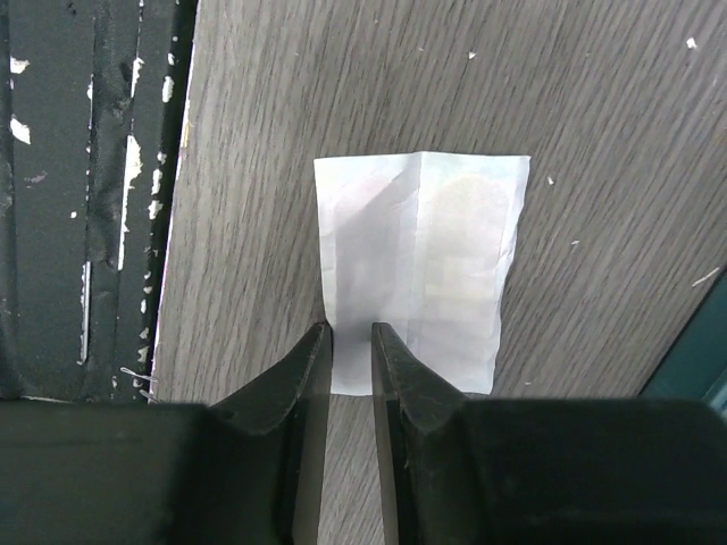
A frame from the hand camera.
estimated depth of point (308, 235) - 13.7 cm
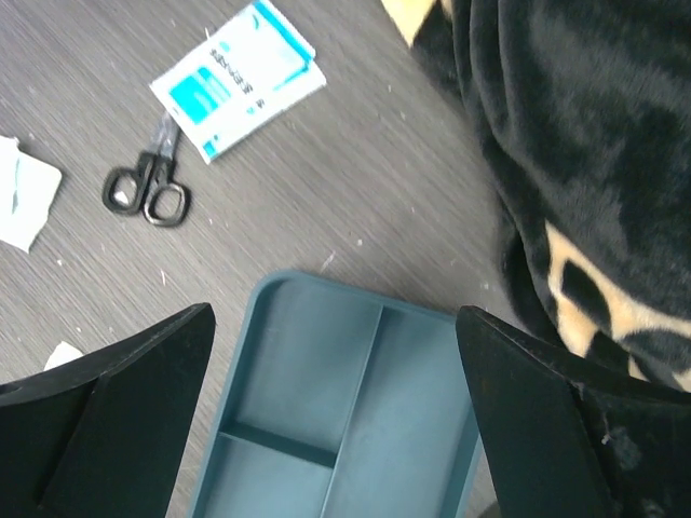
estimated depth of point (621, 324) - 22.5 cm
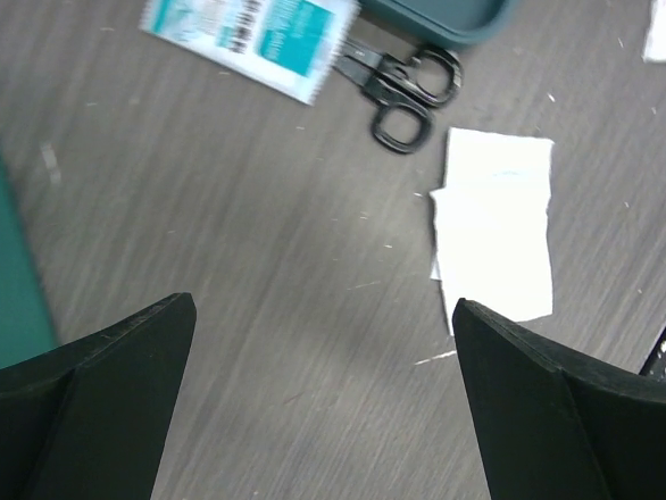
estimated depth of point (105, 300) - 26.3 cm
